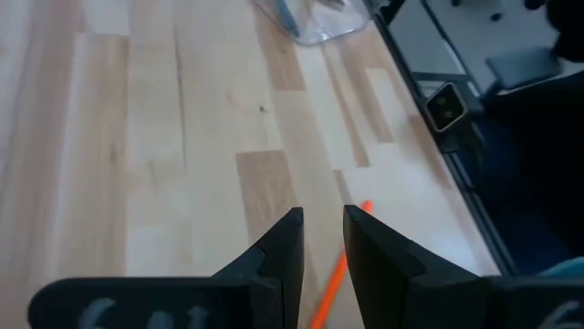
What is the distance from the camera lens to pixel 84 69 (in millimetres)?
271

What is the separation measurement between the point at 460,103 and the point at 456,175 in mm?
79

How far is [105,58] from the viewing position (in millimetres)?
283

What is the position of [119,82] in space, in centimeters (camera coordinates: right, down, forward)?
(-16.4, -8.0, 27.4)

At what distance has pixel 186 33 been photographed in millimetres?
328

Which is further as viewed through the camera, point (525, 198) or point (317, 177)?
point (525, 198)

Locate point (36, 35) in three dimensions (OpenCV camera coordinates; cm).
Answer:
(-24.2, -12.4, 27.5)

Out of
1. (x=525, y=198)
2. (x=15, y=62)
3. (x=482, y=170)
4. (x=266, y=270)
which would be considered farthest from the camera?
(x=525, y=198)

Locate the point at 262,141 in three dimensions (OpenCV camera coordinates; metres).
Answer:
(-0.031, -0.026, 0.287)

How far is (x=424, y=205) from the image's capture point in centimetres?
30.4

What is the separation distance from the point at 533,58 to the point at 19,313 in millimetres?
1019

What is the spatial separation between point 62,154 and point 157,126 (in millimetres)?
74

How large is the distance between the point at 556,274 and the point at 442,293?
0.171 meters

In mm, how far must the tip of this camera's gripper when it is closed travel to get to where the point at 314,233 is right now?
152

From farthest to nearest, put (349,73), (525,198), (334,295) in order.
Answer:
1. (525,198)
2. (349,73)
3. (334,295)

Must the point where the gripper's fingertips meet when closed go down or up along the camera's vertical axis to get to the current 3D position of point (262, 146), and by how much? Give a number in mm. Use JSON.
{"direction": "up", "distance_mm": 39}

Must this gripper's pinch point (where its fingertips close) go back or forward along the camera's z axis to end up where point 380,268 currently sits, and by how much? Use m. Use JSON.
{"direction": "back", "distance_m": 0.039}

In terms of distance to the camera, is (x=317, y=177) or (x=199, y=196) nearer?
(x=199, y=196)

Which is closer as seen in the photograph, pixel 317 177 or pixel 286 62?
pixel 317 177

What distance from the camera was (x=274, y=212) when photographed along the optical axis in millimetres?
256

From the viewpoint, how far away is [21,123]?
232 mm

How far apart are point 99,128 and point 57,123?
30 mm

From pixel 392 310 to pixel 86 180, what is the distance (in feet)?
0.801

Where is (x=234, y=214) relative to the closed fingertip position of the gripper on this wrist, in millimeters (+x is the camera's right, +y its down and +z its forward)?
(-60, 19, 136)

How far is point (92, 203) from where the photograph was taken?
219 millimetres

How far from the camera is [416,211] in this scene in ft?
0.975

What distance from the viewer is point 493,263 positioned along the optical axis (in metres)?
0.292
